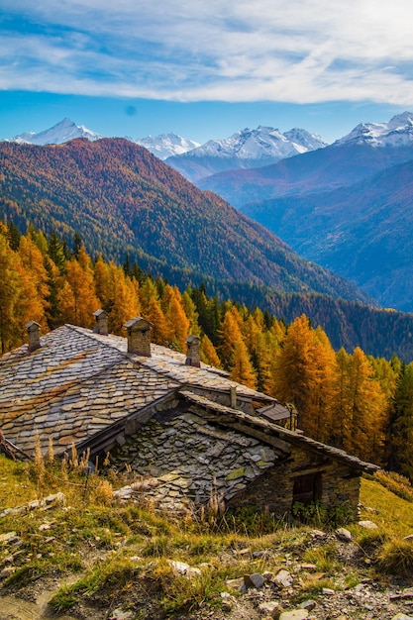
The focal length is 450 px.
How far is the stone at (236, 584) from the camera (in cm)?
608.2
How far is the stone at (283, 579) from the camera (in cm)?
618.0
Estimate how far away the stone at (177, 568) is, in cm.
632.0
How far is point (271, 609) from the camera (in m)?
5.605
